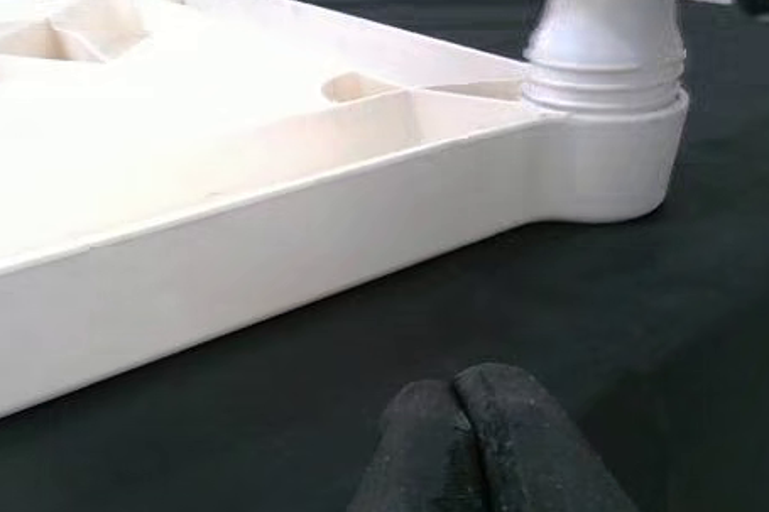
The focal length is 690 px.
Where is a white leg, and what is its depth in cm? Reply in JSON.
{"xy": [607, 53], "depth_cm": 19.9}
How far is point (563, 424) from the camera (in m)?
0.08
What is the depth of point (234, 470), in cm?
14.2
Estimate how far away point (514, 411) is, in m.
0.08
